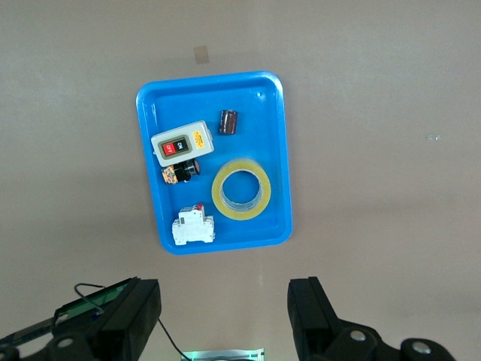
please estimate depth for the blue tray
Options: 546 millimetres | 784 millimetres
=> 546 millimetres
Quick check: width of the tape at (249, 210)?
Options: 112 millimetres | 348 millimetres | 163 millimetres | 238 millimetres
=> 112 millimetres
Is the width of the blue tray above 200 millimetres?
Options: Yes | No
=> Yes
Distance from the blue tray at (169, 104) to the tape at (249, 210)?
Options: 651 millimetres | 154 millimetres | 403 millimetres | 249 millimetres
=> 249 millimetres
